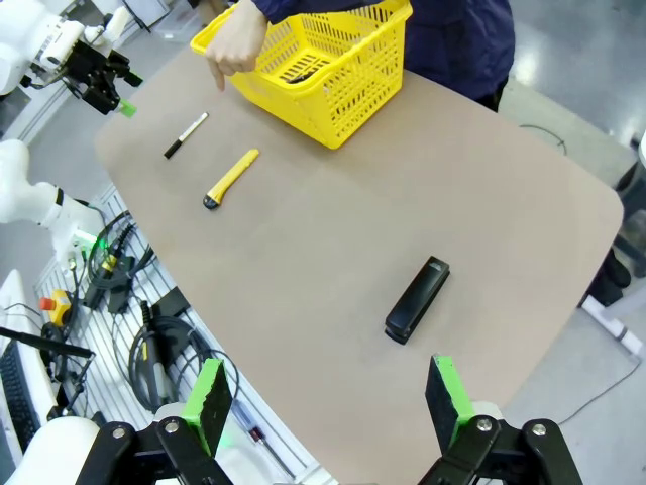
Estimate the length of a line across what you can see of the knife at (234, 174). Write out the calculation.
Real size: about 14.7 cm
Opposite edges: (206, 207), (255, 150)
Apparent size = sqrt((255 - 206)^2 + (207 - 150)^2) = 75 px
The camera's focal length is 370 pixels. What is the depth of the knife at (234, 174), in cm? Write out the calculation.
Depth = focal length * real size / apparent size = 370 * 14.7 / 75 = 72.5 cm
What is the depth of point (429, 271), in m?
0.449
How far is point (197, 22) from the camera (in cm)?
255.7
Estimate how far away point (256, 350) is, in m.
0.568
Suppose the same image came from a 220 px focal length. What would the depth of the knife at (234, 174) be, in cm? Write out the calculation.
Depth = focal length * real size / apparent size = 220 * 14.7 / 75 = 43.1 cm
